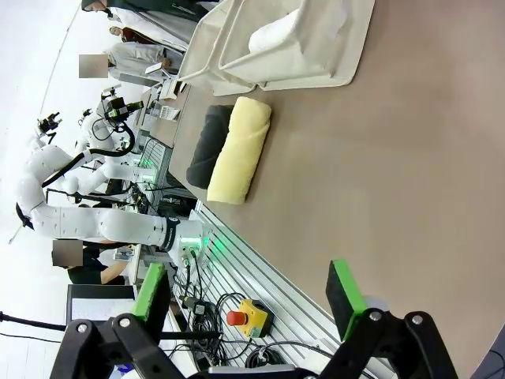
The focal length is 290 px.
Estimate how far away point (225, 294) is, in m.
0.848
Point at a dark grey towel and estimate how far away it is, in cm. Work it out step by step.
Location: (213, 136)
Opposite edges: (195, 186), (223, 106)
Span in pixels = √((223 - 195)² + (186 - 106)²) = 85 px
Real span ≈ 20.7 cm
Distance = focal length · real span / span in pixels = 290 · 20.7 / 85 = 70.6 cm
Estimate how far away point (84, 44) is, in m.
4.135
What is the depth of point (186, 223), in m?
1.077
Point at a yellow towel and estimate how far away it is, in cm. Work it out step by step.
Location: (249, 121)
Opposite edges: (224, 202), (256, 101)
Span in pixels = √((256 - 224)² + (202 - 101)²) = 106 px
Real span ≈ 20.8 cm
Distance = focal length · real span / span in pixels = 290 · 20.8 / 106 = 56.9 cm
